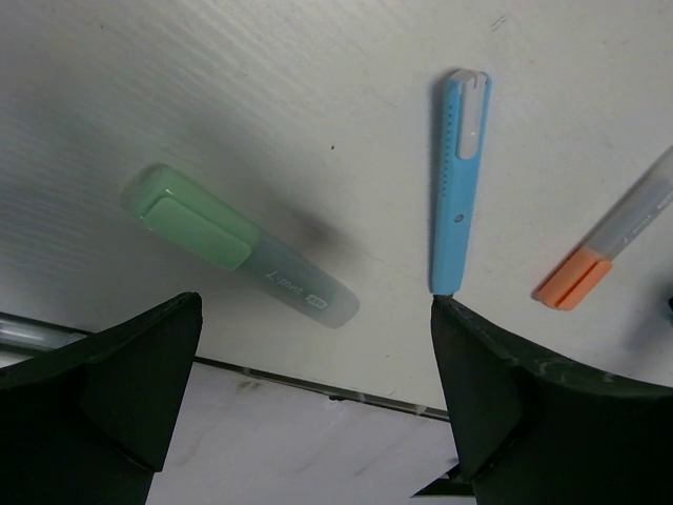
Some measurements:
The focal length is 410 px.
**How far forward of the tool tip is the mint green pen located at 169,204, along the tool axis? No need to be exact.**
22 mm

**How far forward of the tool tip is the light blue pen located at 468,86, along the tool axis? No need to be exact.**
65 mm

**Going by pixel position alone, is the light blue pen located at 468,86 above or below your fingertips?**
Above

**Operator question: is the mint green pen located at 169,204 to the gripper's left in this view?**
Yep

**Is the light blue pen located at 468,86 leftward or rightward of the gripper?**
Right

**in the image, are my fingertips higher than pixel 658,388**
Yep

